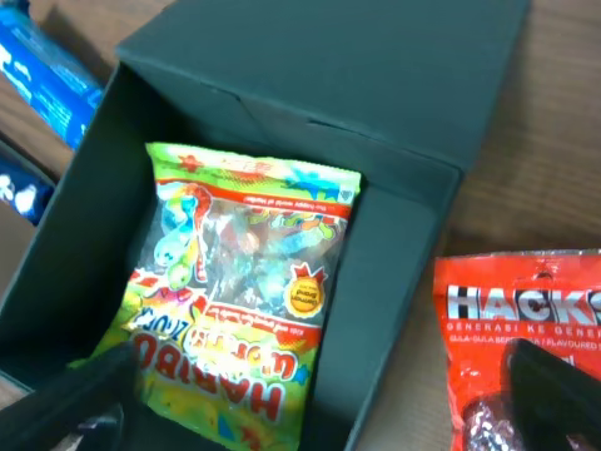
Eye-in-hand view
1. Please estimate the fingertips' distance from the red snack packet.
18.2 cm away.
